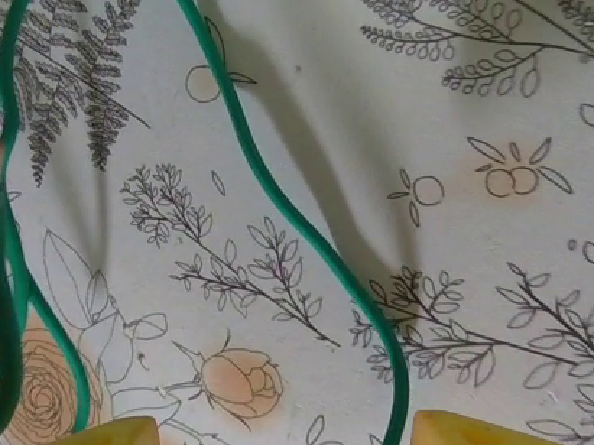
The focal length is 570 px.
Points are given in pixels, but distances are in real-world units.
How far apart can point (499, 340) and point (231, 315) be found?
0.179ft

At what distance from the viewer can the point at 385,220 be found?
11.1 cm

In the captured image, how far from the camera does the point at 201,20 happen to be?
0.389ft

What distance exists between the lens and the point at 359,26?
4.29 inches

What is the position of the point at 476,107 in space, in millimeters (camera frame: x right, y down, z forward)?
(33, -21, 104)

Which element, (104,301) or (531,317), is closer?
(531,317)

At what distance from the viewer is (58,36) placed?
131 millimetres

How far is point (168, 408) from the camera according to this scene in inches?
5.12

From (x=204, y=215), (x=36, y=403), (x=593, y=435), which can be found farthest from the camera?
(x=36, y=403)

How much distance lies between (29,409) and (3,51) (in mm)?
91

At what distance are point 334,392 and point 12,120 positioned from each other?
9.9cm

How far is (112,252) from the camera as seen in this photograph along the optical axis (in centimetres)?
13.1

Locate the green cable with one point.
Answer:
[403,386]

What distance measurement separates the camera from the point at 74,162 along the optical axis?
13.3 centimetres

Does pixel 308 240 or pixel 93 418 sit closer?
pixel 308 240

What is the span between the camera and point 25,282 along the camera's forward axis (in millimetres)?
139

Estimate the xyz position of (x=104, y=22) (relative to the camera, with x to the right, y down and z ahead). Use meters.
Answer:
(-0.044, -0.046, 0.127)
